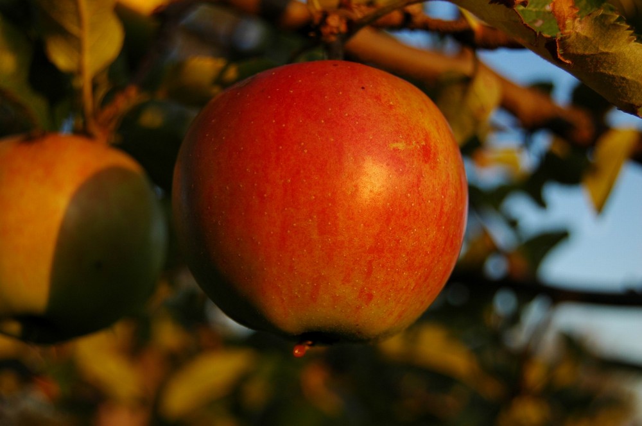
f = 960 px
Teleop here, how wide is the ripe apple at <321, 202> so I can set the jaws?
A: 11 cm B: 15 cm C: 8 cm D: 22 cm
C: 8 cm
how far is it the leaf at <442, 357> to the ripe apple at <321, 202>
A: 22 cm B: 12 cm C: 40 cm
A: 22 cm
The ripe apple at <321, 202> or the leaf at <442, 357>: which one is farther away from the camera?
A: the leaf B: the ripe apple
A: the leaf
